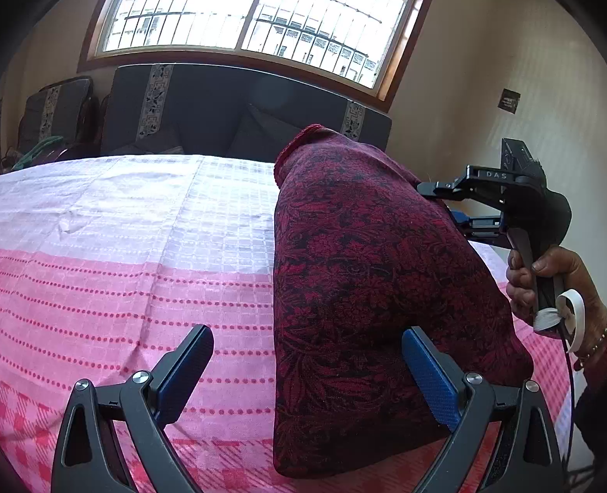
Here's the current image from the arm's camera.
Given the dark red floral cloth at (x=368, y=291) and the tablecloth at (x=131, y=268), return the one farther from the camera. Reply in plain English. When the dark red floral cloth at (x=368, y=291) and the tablecloth at (x=131, y=268) are compared by camera distance, the farther is the tablecloth.
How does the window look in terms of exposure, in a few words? Bright and somewhat overexposed
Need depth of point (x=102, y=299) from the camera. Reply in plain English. The distance between the lens and point (x=102, y=299) is 12.5 centimeters.
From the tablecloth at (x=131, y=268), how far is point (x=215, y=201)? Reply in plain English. distance from the tablecloth at (x=131, y=268) to point (x=215, y=201) is roughly 13.6 centimeters
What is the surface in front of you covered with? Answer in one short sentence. It is covered with a pink and white patterned cloth.
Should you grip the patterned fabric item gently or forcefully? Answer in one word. Gently
